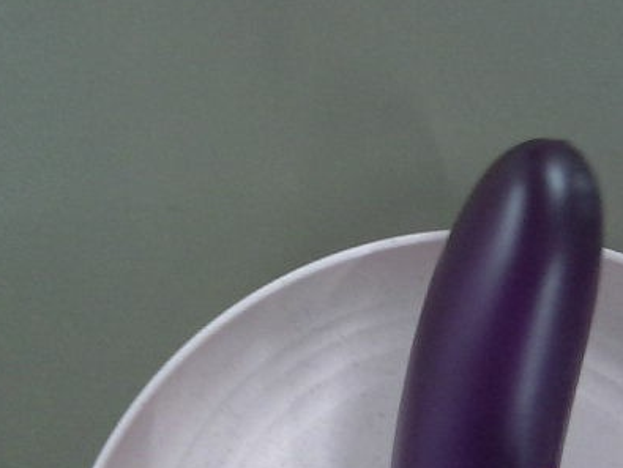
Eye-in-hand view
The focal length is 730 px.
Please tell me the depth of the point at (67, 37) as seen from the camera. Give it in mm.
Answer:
245 millimeters
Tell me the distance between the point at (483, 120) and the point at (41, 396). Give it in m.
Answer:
0.159 meters
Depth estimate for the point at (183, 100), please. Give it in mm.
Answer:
237 millimeters
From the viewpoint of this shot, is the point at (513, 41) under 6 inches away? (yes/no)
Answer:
No
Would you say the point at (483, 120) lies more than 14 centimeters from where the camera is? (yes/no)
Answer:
Yes
